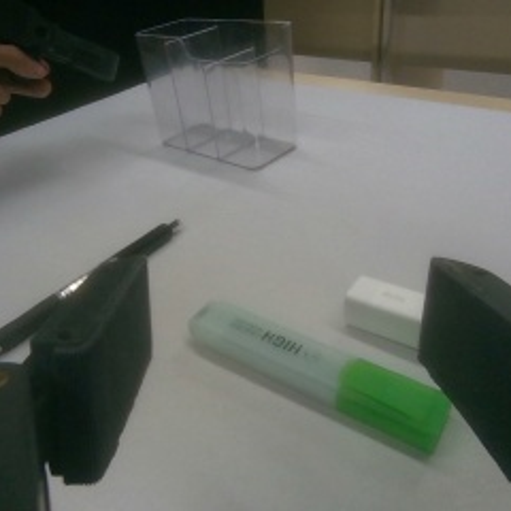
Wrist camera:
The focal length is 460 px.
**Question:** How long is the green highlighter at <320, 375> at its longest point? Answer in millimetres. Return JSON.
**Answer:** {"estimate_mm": 118}

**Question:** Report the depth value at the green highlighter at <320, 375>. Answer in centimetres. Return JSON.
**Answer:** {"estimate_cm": 19}

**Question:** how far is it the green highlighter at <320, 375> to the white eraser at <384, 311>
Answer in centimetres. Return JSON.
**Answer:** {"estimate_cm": 4}

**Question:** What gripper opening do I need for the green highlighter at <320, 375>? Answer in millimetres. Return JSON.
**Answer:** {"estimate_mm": 22}

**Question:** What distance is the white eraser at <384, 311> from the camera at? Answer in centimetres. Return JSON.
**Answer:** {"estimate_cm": 21}

